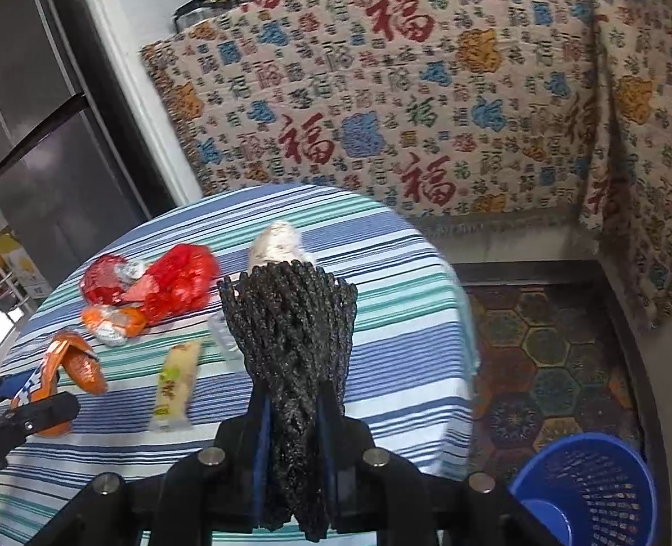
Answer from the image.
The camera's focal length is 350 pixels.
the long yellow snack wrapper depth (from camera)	11.1 in.
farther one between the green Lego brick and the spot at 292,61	Green Lego brick not found.
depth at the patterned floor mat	31.6 in.
